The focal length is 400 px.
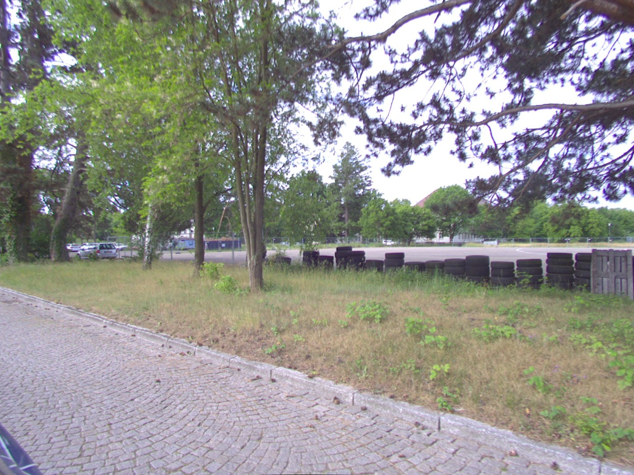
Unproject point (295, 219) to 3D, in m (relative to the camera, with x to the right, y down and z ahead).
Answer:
(-0.75, -0.63, 13.87)

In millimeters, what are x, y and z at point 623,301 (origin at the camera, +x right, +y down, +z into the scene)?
(5834, 1186, 7669)

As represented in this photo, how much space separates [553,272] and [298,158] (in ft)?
23.3

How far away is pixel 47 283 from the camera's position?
12.4 metres

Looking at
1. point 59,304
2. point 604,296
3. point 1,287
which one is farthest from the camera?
point 1,287

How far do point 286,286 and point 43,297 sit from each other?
679cm

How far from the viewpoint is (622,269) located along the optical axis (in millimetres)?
9240

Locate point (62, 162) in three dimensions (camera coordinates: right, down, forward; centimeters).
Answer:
(-1750, -503, 2684)

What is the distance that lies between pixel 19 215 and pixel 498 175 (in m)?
22.7

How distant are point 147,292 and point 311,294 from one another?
14.3 ft

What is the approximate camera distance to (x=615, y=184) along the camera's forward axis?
8885 millimetres

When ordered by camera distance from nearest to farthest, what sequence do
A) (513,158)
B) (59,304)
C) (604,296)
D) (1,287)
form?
(604,296) < (513,158) < (59,304) < (1,287)

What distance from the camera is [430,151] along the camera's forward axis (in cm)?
996

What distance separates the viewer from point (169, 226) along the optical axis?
71.8 feet

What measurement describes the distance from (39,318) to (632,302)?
12.0 meters

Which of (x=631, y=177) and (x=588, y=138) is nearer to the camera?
(x=588, y=138)

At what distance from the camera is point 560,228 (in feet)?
27.4

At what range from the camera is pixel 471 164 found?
9575mm

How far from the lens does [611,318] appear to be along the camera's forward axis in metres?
6.00

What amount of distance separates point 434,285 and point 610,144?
515 cm

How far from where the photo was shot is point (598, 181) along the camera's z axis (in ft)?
31.1

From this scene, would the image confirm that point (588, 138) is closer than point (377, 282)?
Yes

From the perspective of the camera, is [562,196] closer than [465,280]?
Yes
